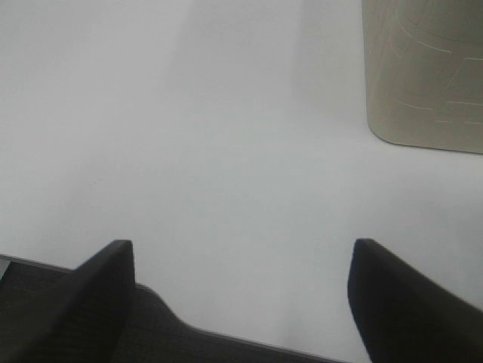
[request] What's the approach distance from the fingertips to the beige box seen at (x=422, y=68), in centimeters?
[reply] 21.8 centimeters
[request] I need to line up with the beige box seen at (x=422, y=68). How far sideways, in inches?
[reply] 6.1 inches right
